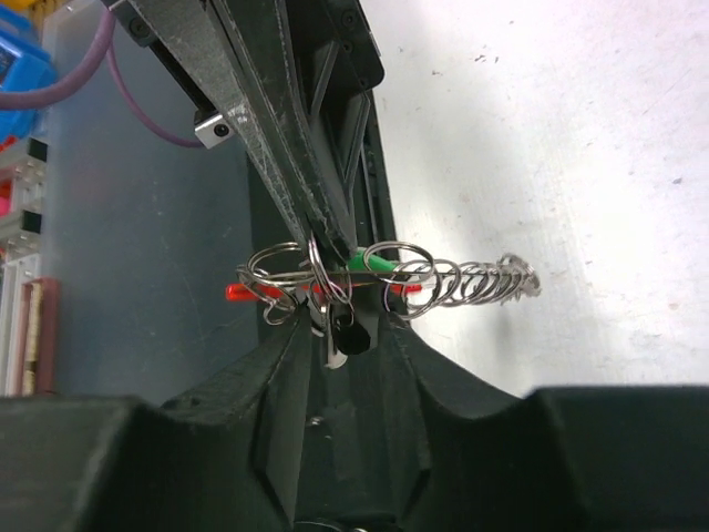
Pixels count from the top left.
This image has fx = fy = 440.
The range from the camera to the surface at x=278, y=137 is 11.4 cm.
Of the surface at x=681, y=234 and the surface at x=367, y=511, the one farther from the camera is the surface at x=367, y=511.
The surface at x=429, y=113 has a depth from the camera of 42.0 cm.
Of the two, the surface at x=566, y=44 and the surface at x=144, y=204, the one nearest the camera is the surface at x=566, y=44.
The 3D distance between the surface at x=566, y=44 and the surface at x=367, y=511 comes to 43.6 cm.
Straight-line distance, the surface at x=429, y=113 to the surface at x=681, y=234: 23.2 cm.
